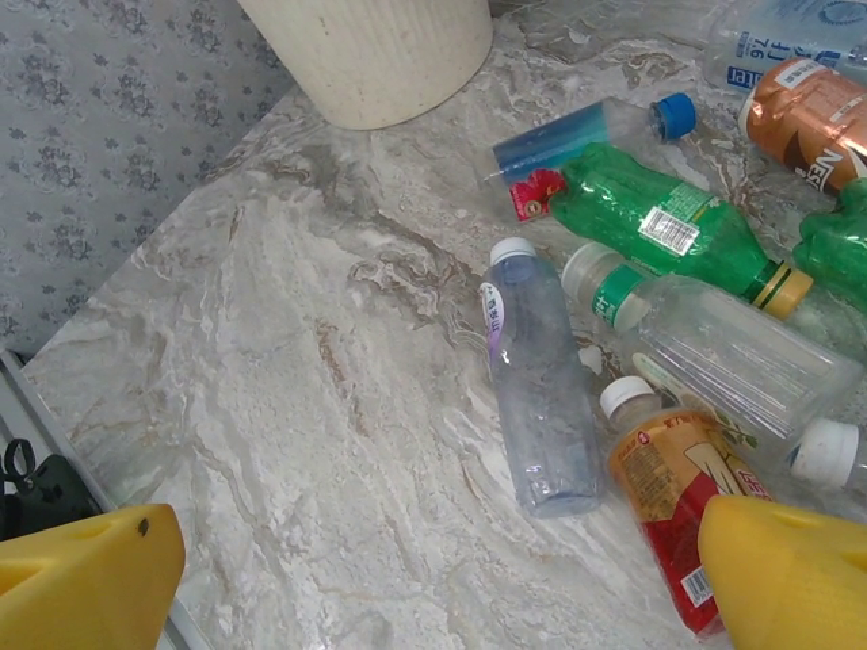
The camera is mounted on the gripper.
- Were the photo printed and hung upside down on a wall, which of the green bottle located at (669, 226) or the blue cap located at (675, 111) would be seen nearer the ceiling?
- The green bottle
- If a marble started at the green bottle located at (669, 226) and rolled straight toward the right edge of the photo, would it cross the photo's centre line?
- No
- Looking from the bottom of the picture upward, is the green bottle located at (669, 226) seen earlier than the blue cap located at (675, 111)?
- Yes
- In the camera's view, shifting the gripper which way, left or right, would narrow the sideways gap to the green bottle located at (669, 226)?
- Right
